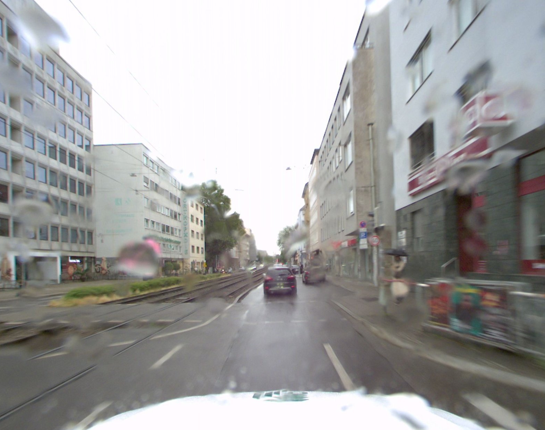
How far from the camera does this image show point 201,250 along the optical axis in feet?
257

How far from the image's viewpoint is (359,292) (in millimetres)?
15556

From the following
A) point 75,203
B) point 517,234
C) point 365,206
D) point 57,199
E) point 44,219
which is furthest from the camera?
point 75,203

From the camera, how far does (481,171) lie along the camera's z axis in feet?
33.7

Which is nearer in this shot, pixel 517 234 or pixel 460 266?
pixel 517 234

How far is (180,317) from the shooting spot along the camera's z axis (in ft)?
30.7

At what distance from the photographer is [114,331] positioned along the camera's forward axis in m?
7.39

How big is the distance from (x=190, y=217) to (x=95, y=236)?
22.3m

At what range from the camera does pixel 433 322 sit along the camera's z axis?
606 cm

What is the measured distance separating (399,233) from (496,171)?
7.58m

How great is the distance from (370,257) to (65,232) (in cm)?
4641

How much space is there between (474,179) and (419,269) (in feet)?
15.4

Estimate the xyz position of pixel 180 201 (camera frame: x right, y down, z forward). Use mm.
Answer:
(-18625, -2375, 69605)

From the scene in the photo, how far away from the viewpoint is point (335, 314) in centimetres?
941

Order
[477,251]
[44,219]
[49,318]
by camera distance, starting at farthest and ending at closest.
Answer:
1. [44,219]
2. [477,251]
3. [49,318]

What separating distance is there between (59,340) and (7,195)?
115ft

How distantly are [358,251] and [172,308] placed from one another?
16.9m

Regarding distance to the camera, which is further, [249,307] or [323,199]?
[323,199]

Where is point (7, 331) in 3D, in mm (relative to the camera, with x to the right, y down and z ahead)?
(-7075, 3072, 8670)

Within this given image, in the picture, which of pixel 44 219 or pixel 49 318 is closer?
pixel 49 318

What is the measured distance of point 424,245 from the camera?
45.2 feet

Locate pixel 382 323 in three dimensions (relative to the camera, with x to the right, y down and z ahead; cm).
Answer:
(239, 235, 705)

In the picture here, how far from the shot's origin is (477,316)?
5.11 metres
